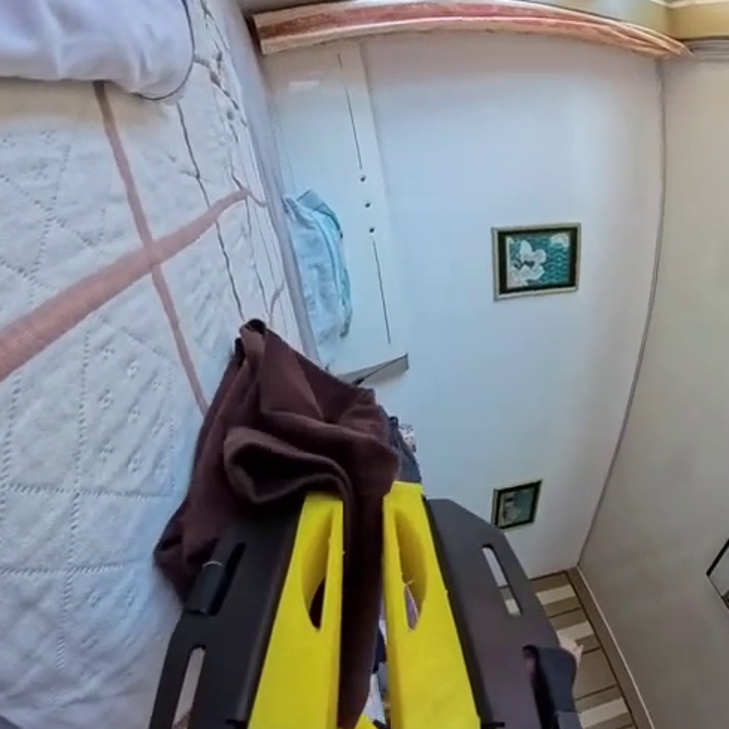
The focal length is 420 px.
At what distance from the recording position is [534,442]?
3.426 metres

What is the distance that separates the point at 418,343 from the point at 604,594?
136.24 inches

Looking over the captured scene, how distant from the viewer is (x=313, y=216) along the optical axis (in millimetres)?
2147

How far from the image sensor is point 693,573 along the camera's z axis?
244.3 cm

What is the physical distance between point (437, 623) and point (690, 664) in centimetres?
415.6

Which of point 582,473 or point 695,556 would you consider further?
point 582,473

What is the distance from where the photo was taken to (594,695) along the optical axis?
2.904 m

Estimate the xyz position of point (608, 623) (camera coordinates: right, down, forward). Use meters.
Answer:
(2.753, 2.607, 3.485)

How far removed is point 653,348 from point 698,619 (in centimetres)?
224.1

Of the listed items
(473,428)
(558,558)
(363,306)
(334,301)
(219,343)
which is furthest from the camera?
(558,558)

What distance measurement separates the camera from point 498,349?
302.2cm

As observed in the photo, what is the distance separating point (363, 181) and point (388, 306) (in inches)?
30.78

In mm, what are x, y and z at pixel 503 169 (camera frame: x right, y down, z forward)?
(833, -1242, 2456)

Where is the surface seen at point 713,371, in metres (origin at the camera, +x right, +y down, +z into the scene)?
(2.453, -0.135, 2.415)

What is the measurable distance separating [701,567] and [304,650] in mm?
3777

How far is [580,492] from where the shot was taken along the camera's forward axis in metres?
3.783

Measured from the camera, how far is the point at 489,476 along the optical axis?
3.526 metres

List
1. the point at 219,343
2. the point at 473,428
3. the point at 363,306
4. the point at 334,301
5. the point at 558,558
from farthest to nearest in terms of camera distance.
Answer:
the point at 558,558
the point at 473,428
the point at 363,306
the point at 334,301
the point at 219,343

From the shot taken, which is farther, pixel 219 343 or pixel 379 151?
pixel 379 151

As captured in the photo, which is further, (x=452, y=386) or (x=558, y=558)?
(x=558, y=558)

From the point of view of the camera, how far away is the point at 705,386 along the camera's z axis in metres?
2.491

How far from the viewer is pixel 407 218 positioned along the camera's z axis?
2.532 meters

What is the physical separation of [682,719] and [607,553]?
6.171 ft
